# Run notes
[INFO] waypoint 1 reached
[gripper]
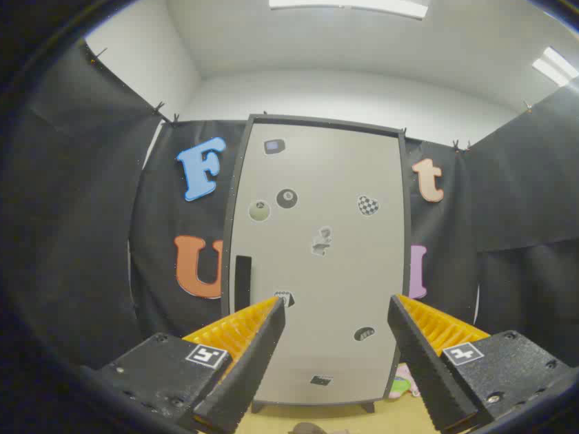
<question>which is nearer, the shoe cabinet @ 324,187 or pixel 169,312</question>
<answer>That's the shoe cabinet @ 324,187.</answer>
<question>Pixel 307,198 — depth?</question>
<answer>The depth is 469 millimetres.</answer>
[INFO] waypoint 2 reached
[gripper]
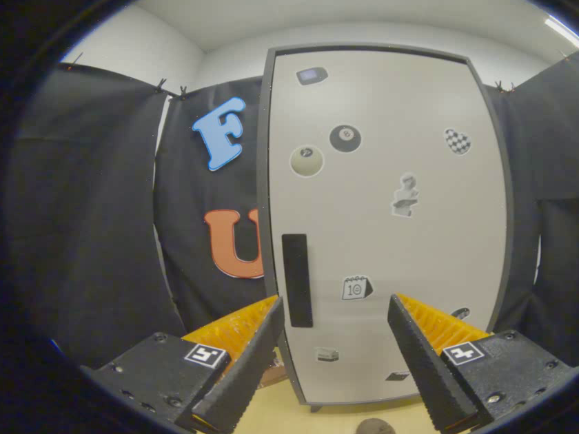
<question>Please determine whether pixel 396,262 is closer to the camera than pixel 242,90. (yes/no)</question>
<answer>yes</answer>
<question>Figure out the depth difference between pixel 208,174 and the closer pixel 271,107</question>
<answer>By about 637 millimetres.</answer>
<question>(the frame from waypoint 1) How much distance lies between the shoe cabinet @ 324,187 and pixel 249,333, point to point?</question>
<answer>roughly 406 millimetres</answer>
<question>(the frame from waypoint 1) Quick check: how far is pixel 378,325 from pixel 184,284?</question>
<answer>My estimate is 874 millimetres.</answer>
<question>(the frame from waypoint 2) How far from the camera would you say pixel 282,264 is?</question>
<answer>299 millimetres from the camera.</answer>
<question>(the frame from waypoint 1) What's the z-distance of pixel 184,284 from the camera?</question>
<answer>About 923 millimetres from the camera.</answer>
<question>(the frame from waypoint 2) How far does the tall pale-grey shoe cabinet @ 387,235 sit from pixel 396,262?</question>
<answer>They're about 45 millimetres apart.</answer>
